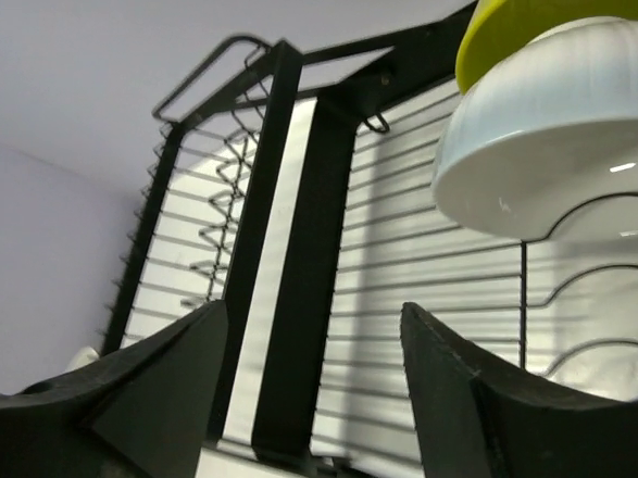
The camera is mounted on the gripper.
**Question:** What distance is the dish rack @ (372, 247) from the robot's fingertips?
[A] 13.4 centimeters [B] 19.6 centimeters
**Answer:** [B] 19.6 centimeters

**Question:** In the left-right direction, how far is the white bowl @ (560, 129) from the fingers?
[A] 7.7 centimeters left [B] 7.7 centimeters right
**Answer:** [B] 7.7 centimeters right

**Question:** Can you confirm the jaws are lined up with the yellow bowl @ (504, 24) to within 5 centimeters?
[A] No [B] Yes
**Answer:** [A] No

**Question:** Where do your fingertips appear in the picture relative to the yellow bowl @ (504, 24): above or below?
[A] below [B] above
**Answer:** [A] below

